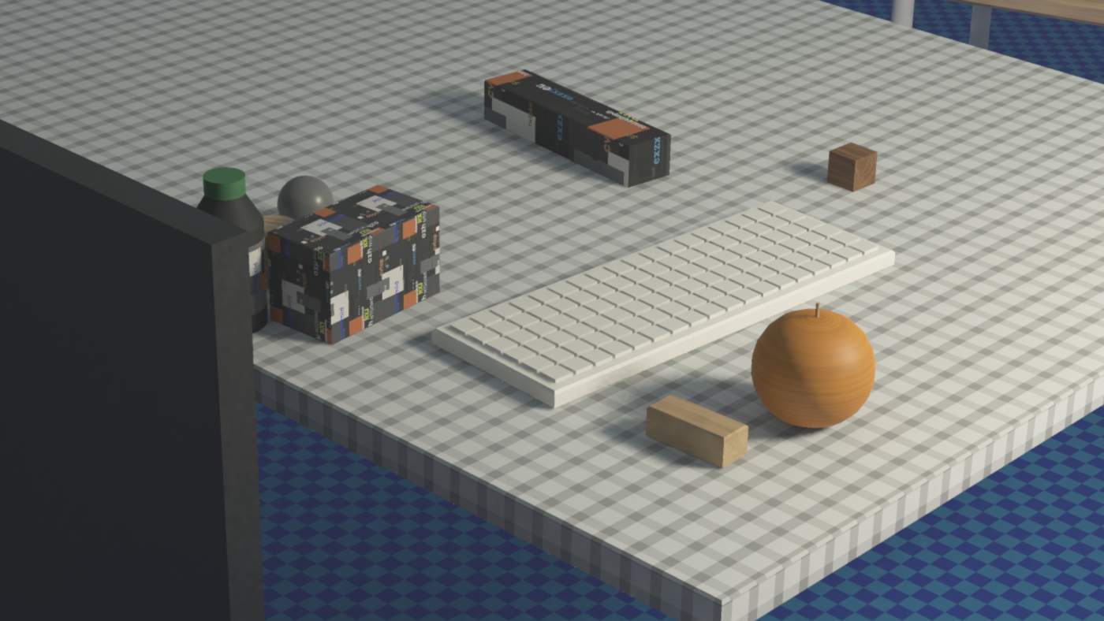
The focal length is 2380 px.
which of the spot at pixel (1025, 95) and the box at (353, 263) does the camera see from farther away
the spot at pixel (1025, 95)

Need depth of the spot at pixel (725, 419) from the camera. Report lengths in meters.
1.57 meters

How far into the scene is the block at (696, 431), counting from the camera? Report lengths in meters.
1.56 meters

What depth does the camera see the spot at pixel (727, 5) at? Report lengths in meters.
2.41 meters

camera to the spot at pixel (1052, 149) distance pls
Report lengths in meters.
2.07 meters

